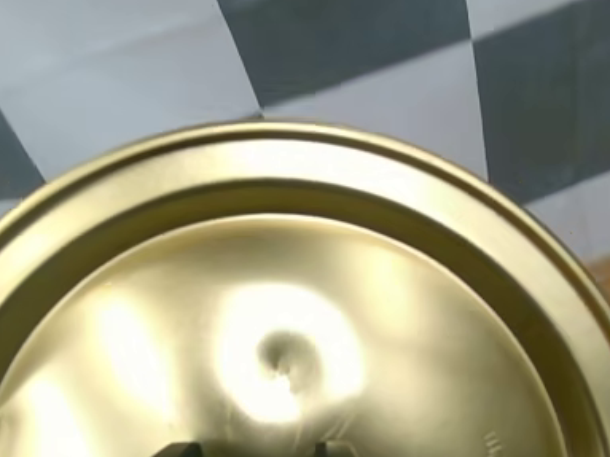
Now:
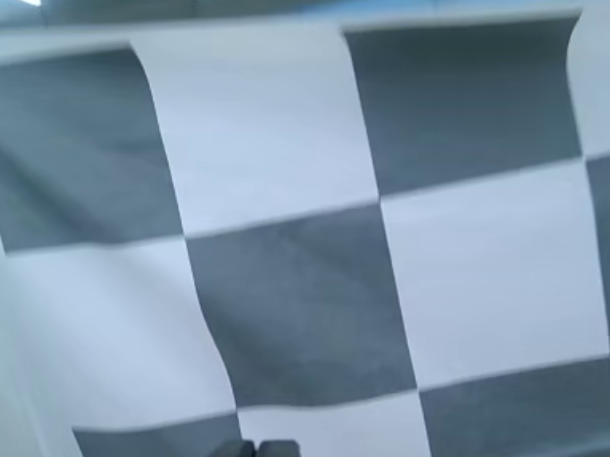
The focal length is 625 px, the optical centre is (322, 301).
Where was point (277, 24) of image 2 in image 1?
out of view
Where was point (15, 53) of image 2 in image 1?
out of view
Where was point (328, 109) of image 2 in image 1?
out of view
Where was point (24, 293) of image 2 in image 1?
out of view
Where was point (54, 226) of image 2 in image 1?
out of view
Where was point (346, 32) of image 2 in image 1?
out of view
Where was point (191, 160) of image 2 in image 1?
out of view
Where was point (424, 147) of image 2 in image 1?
out of view
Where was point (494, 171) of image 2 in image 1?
out of view
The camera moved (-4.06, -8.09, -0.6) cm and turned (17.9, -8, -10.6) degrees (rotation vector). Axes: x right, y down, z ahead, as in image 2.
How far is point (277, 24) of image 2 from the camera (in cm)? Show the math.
Match in image 1: out of view, so can't triangulate
Depth by eye ≈ 46.7 cm
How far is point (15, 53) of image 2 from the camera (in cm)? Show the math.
Match in image 1: out of view, so can't triangulate
Depth by eye ≈ 50.1 cm
